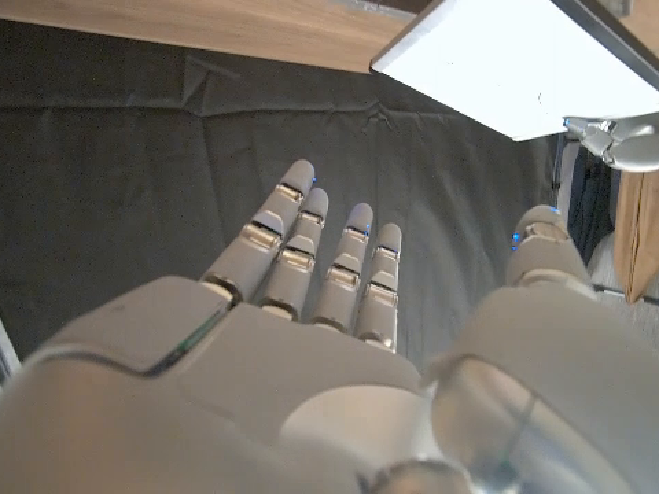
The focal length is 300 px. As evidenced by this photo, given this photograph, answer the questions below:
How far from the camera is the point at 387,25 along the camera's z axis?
1.550 feet

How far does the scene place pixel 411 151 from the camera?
2.634 feet

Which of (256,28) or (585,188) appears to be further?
(585,188)

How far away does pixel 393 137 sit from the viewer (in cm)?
77.2

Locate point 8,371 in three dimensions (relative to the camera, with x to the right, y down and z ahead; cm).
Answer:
(-56.8, 20.6, 57.7)

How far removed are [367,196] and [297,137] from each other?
21.9cm

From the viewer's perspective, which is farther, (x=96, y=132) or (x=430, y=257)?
(x=430, y=257)

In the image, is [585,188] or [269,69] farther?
[585,188]

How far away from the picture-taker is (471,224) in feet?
3.106

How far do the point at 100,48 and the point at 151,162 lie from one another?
169mm

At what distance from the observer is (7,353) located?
0.571 metres

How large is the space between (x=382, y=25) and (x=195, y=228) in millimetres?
480

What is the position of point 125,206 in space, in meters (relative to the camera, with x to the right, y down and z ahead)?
(-0.371, -0.067, 0.589)

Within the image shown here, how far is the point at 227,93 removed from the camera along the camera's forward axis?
2.005 feet

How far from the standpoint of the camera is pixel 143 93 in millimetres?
563

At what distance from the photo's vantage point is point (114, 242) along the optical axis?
59.4 cm

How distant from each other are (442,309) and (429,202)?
0.342 metres

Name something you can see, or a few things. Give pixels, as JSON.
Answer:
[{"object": "whiteboard", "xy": [525, 62]}]
